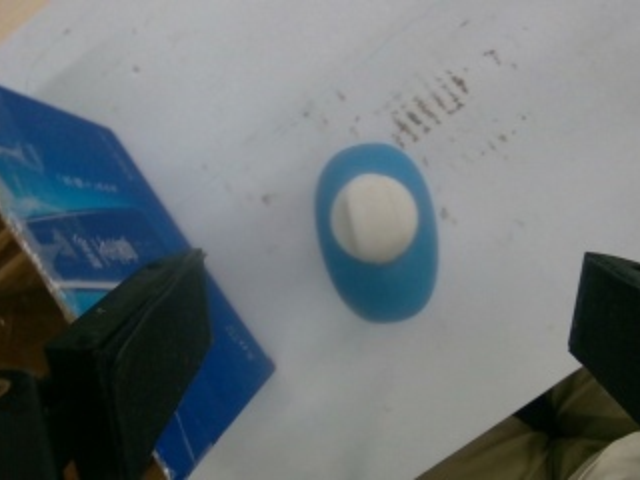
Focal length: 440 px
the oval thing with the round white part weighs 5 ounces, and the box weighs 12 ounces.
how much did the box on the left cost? i can't tell what it cost from the photo.
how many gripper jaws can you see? there are two gripper jaws in view.
What is the true 3D distance from the spot at pixel (515, 261) to the spot at pixel (311, 137)? 7.6 in
What's the range from the camera to the spot at (377, 287)? 7.1 in
Estimate, in the real 3D scene, the distance from the spot at pixel (453, 351) to the spot at (377, 287). 7.7 in
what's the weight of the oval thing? 5 ounces
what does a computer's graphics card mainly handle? rendering images and video
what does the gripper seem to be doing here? reaching to pick something up
Give the depth of the spot at pixel (453, 351) relative to the camera. 13.5 in
